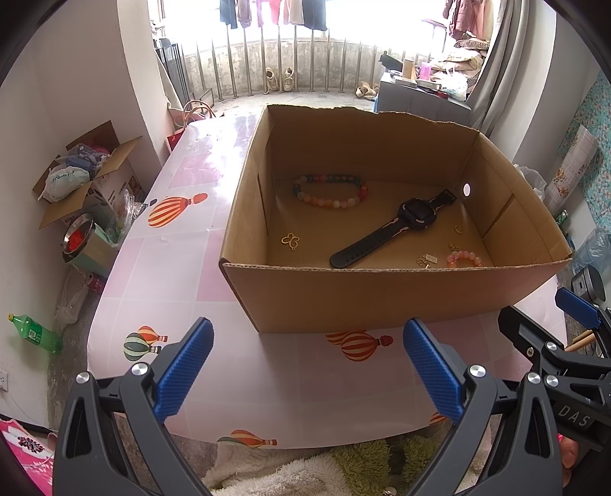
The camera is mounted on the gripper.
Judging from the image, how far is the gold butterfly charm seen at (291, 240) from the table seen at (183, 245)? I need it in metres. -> I'd say 0.132 metres.
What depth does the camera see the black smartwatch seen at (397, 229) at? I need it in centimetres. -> Maybe 26.9 centimetres.
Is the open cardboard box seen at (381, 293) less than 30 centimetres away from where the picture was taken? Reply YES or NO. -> YES
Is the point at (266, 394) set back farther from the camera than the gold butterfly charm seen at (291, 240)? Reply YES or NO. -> NO
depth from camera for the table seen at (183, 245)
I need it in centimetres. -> Maybe 25.7 centimetres.
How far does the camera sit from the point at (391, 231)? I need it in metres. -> Looks like 0.267 metres.
